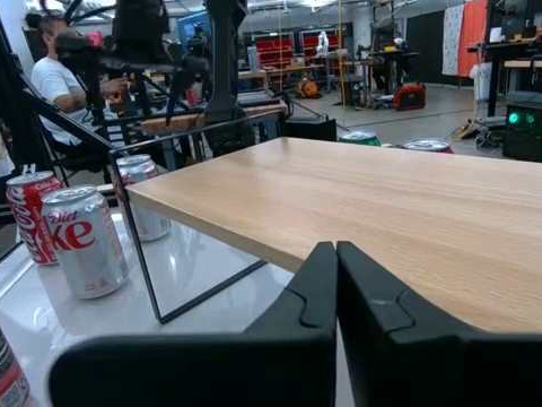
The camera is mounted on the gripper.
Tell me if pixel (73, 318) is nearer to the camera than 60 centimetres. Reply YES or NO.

YES

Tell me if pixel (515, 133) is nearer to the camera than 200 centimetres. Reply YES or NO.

NO

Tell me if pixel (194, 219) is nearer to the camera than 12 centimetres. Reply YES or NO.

NO

